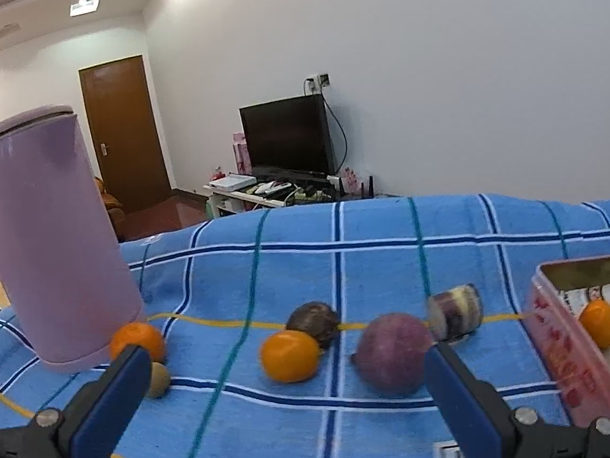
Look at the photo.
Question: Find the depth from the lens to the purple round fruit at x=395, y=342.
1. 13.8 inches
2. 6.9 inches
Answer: 2. 6.9 inches

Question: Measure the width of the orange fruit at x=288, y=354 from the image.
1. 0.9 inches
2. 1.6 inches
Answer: 2. 1.6 inches

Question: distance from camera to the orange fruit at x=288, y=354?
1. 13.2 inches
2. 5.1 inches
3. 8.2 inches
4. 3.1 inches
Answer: 3. 8.2 inches

